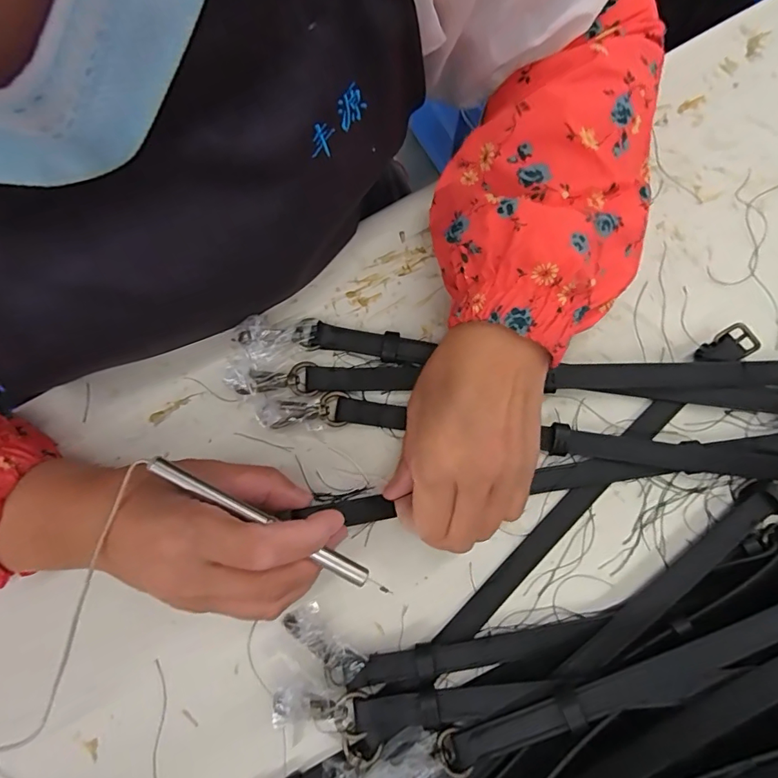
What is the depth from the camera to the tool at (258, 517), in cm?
23.9
